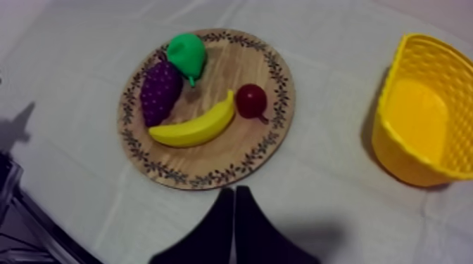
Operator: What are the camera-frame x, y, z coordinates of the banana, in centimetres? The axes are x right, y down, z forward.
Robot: -7.8, -0.1, 39.4
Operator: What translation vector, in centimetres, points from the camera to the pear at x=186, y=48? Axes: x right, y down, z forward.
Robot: -9.7, -14.2, 43.5
